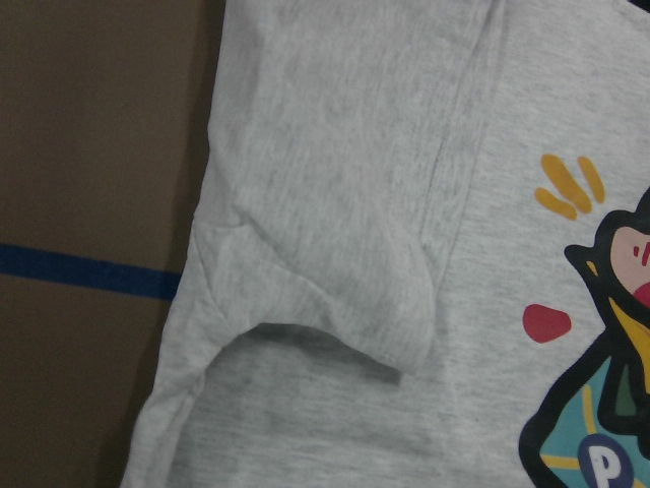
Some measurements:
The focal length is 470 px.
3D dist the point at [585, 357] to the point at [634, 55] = 6in
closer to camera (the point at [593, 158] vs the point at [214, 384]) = The point at [214, 384]
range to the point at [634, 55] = 10in
